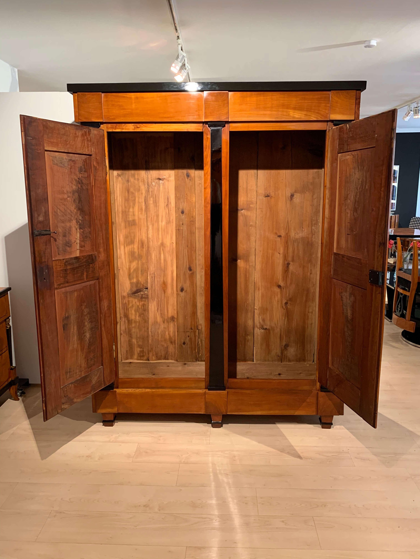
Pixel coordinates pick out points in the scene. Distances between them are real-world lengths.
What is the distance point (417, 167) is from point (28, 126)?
998 centimetres

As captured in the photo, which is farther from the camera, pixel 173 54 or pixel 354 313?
pixel 173 54

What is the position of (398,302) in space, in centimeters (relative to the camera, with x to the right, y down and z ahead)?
(215, 26, 475)

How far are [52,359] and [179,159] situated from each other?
62.5 inches

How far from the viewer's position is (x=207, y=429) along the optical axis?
9.37 ft

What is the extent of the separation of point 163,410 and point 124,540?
997mm

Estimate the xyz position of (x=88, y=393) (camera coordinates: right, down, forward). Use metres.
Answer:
(-0.78, 0.73, 2.66)

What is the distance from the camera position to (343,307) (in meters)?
2.58

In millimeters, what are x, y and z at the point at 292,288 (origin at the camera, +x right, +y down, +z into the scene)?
(596, 67, 3023)

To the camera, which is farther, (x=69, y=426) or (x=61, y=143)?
(x=69, y=426)

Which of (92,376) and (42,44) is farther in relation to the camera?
(42,44)

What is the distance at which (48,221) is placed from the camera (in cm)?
230

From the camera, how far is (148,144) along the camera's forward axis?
2.94 metres

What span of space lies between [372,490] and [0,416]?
8.31 feet

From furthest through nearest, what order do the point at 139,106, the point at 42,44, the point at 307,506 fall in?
the point at 42,44 > the point at 139,106 > the point at 307,506

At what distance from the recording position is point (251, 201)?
9.74 feet

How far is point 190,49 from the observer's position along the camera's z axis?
390 cm

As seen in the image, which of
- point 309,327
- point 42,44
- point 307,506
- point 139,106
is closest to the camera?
point 307,506

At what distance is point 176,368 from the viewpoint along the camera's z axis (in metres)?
3.19

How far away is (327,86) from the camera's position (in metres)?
2.47

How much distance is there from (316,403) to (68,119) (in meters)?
2.74

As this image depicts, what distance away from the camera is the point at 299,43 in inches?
148

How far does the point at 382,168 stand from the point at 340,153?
1.33ft
